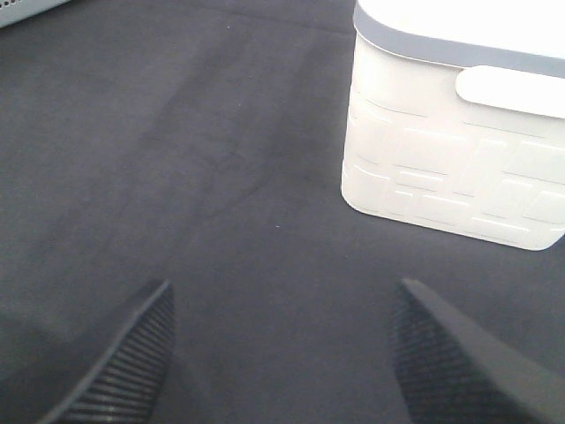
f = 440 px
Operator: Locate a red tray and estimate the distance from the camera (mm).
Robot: I can't tell, because I don't see any red tray.
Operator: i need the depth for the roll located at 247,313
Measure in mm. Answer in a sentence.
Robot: I can't see the roll here.
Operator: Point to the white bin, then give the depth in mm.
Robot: 459,167, 365 millimeters
